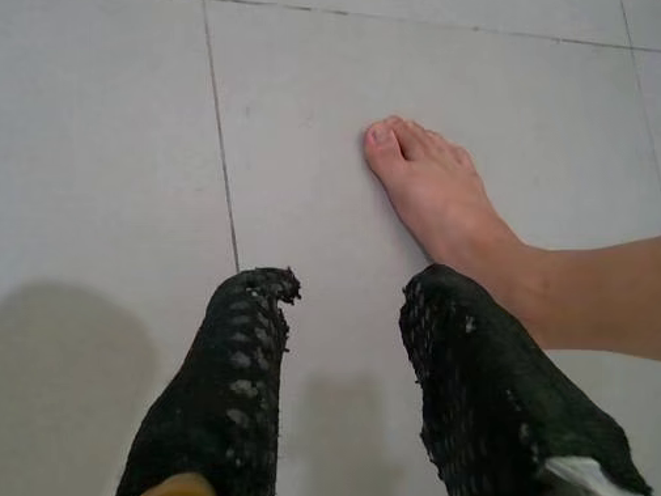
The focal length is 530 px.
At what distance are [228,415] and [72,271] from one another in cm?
37.2

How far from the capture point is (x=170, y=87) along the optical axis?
0.447 meters

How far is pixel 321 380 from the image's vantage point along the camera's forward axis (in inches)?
17.94

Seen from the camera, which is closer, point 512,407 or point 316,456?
point 512,407

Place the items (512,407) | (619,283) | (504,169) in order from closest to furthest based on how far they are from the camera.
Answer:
(512,407)
(619,283)
(504,169)

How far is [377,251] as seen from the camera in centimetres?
50.1

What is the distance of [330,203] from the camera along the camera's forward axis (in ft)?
1.606

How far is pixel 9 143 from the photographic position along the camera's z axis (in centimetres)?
38.4

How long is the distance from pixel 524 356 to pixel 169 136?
415 mm

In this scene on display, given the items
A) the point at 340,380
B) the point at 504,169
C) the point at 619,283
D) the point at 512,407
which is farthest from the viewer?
the point at 504,169

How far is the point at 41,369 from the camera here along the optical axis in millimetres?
368

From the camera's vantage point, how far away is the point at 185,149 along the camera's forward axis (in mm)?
442

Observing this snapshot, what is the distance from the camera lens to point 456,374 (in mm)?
76

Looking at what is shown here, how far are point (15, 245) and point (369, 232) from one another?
0.297 meters

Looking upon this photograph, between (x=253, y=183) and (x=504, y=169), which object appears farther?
(x=504, y=169)

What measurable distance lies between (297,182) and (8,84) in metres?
0.245

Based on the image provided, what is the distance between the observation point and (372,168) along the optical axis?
1.667 ft

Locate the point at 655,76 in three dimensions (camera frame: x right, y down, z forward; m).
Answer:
(0.451, -0.239, 0.760)

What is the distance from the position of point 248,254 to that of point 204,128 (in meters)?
0.116

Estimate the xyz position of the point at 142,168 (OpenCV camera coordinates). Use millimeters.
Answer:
(-154, -65, 423)

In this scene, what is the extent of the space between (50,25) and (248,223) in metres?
0.226

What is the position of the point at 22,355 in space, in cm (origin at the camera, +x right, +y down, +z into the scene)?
(-22.1, 7.7, 36.5)

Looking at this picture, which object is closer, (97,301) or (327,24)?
(97,301)
